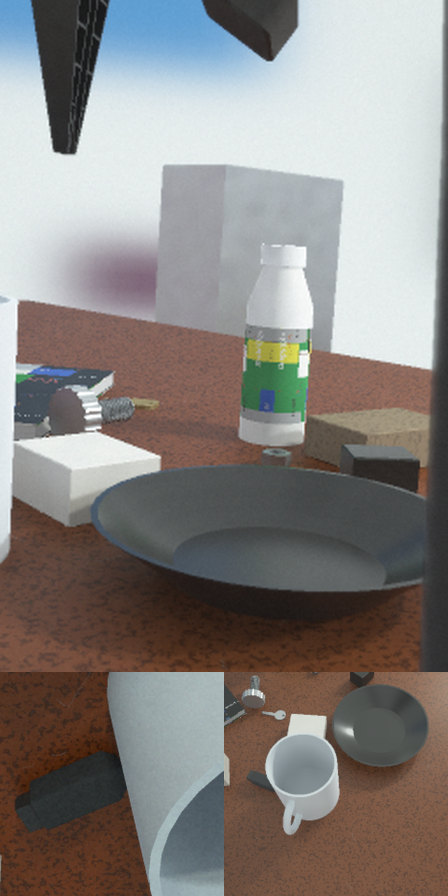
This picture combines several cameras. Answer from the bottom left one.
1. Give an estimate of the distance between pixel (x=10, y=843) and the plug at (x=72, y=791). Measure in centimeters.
Around 5.7cm, point to point.
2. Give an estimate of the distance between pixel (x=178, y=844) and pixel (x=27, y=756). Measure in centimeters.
Around 8.2cm, point to point.
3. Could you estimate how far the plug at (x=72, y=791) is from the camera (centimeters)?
It's 26.7cm away.
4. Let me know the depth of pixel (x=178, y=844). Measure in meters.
0.236m or so.
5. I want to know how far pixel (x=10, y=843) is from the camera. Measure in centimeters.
Roughly 30.5cm from the viewpoint.
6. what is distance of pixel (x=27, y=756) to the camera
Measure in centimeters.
27.6cm or so.
